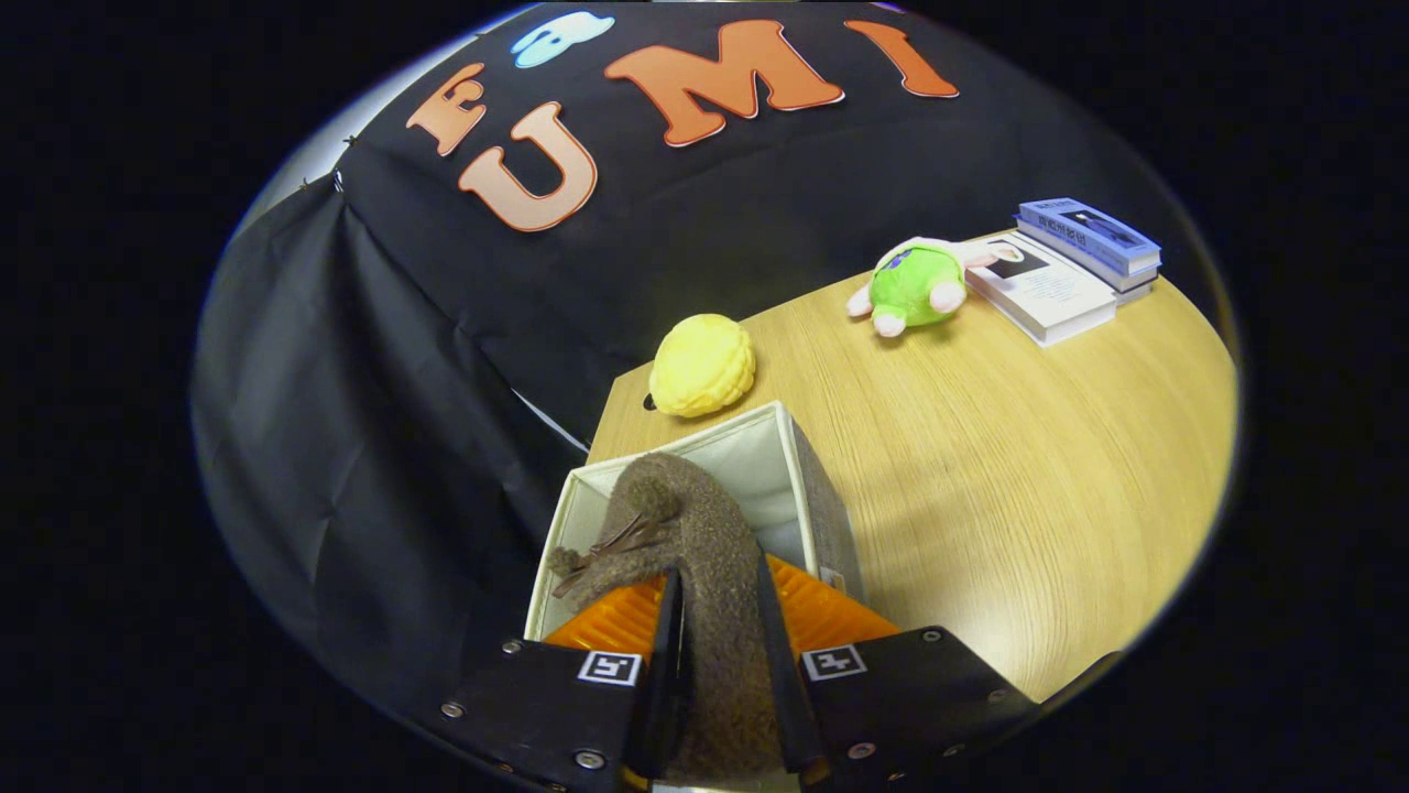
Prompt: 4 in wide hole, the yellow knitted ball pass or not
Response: no

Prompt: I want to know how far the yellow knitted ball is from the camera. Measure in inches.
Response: 18.2 in.

